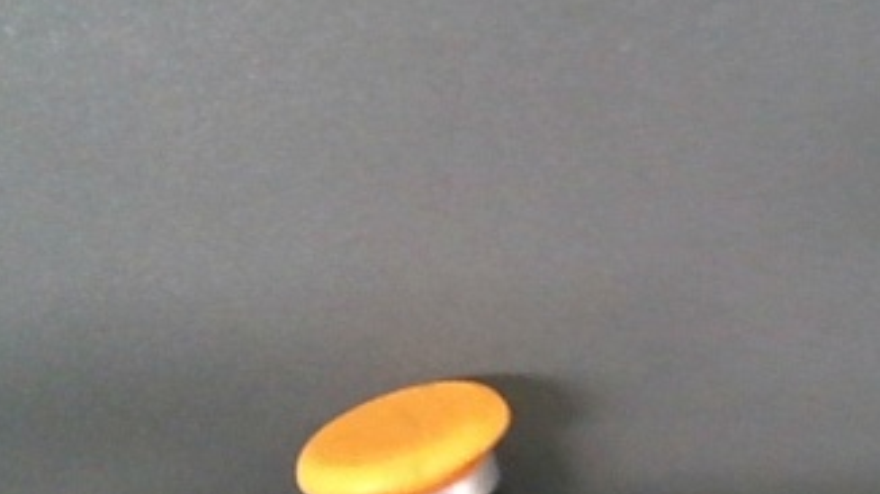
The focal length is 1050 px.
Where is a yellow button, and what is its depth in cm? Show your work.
Position in the image: (392, 452)
Edge pixels: (303, 489), (506, 402)
Apparent size = sqrt((506 - 303)^2 + (489 - 402)^2) = 221 px
Actual size: about 4.0 cm
Depth = focal length * actual size / apparent size = 1050 * 4.0 / 221 = 19.0 cm
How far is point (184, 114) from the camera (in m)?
0.20
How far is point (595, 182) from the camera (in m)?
0.19
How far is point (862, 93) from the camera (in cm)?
18.3
